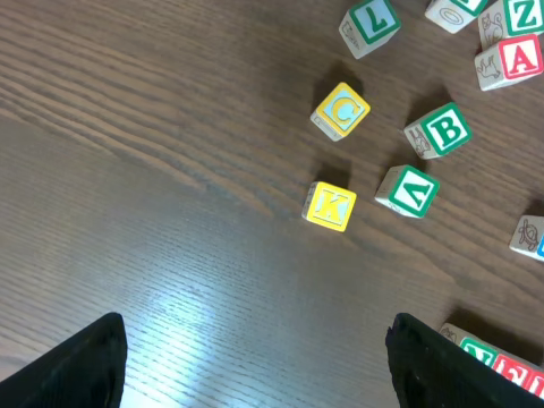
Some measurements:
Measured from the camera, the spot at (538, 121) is 30.9 centimetres away.
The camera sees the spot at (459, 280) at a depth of 31.1 centimetres.
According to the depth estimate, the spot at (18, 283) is 29.1 centimetres from the camera.
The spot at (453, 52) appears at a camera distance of 30.3 centimetres.
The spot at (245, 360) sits 30.4 centimetres from the camera.
